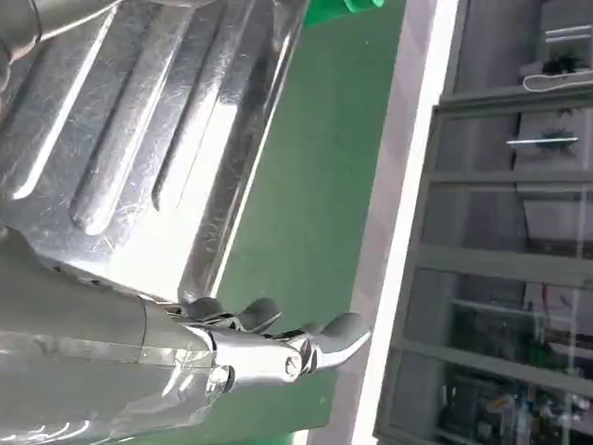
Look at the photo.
- The point at 155,129 or the point at 567,412: which one is nearer the camera?
[A] the point at 567,412
[B] the point at 155,129
- [B] the point at 155,129
- How far is the point at 473,298 from where the picture was taken?
[A] 1.22 meters
[B] 2.60 meters
- [B] 2.60 meters
- How far away from the viewer does the point at 548,419 sit?
[A] 3.25 meters
[B] 2.26 meters
- [B] 2.26 meters
- Is the point at 526,62 located more distant from the camera compared to the point at 164,193?
[A] No
[B] Yes
- [B] Yes
- What's the as-the-crow-flies distance from the point at 473,298 to the point at 164,193?
[A] 4.73 meters
[B] 8.33 meters
[C] 2.68 meters
- [C] 2.68 meters
- Would you say the point at 403,193 sits under 5.6 meters away from the camera?
[A] Yes
[B] No
- [A] Yes
